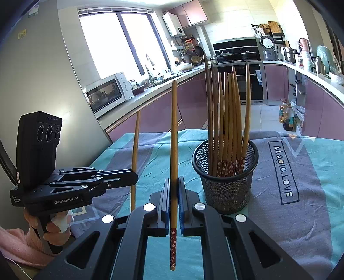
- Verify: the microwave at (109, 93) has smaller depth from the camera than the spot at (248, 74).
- No
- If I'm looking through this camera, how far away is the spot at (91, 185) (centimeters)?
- Roughly 11.8 centimeters
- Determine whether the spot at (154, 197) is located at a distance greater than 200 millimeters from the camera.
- No
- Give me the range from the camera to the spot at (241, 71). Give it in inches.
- Roughly 71.0 inches
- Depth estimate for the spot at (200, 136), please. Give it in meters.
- Roughly 0.372 meters
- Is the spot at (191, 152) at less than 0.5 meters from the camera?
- Yes
